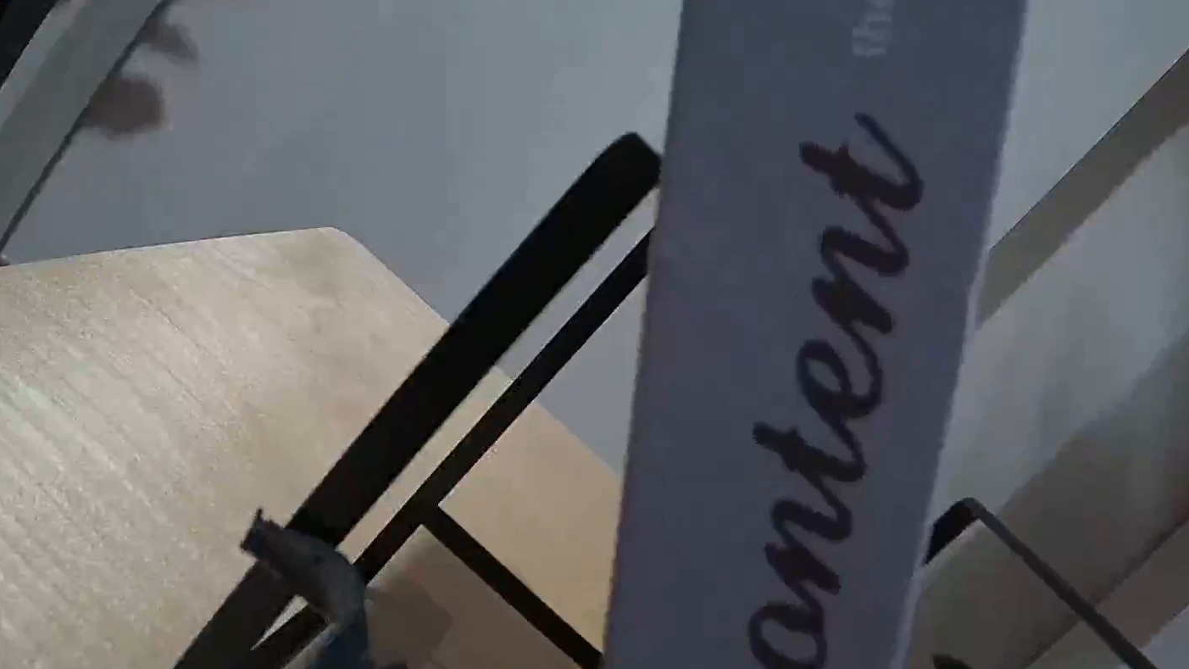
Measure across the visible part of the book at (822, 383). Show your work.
Physical size ≈ 3.0 cm
Edges: (635, 359), (955, 400)
Size in the image = √((955 - 635)² + (400 - 359)²) = 323 px
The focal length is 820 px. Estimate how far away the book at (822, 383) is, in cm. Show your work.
Distance from the camera = focal length · physical size / size in the image = 820 · 3.0 / 323 = 7.6 cm
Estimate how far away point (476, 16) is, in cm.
132.8
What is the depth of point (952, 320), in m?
0.073
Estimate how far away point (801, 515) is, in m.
0.078
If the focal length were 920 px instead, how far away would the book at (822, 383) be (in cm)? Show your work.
Distance from the camera = focal length · physical size / size in the image = 920 · 3.0 / 323 = 8.5 cm
